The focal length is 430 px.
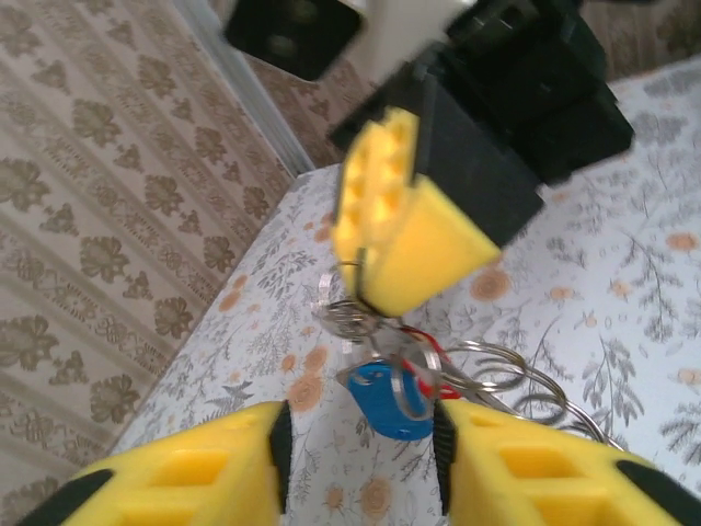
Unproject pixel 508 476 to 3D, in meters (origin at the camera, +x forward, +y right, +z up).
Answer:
(0.060, 0.022, -0.030)

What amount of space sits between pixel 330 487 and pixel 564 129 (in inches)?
13.00

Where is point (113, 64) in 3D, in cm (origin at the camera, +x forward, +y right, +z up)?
(63.7, -36.3, 30.1)

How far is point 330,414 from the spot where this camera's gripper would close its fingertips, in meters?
0.337

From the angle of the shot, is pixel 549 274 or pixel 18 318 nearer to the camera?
pixel 549 274

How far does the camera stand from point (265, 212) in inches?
33.78

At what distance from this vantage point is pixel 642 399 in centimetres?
28.8

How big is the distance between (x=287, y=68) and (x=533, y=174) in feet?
0.324

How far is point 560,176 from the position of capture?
15.5 centimetres

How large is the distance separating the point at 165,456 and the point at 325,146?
867 mm

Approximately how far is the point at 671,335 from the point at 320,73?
1.021ft

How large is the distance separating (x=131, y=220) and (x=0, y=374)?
252 mm

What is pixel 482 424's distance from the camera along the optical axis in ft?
0.258

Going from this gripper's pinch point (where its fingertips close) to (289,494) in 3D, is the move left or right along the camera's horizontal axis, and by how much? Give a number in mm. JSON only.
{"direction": "left", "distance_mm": 58}

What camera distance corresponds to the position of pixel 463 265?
0.124m

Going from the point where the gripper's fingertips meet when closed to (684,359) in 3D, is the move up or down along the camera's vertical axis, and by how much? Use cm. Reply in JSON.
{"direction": "down", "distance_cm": 3.2}

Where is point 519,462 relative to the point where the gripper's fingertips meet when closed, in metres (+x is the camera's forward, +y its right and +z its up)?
(-0.023, 0.026, 0.001)

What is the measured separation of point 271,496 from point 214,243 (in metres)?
0.717

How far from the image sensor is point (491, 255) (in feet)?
0.410

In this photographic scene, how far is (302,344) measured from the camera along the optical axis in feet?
1.654

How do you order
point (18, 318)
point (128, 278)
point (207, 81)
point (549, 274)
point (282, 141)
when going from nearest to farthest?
point (549, 274)
point (18, 318)
point (128, 278)
point (207, 81)
point (282, 141)

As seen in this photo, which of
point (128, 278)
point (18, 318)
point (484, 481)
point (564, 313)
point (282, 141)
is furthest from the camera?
point (282, 141)

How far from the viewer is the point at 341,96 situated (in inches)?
31.04

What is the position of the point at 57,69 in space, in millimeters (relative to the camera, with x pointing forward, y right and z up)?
(574, -403, 264)

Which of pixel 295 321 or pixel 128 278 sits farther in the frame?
pixel 128 278

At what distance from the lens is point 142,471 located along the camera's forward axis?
6.3 centimetres

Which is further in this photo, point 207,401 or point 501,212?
point 207,401
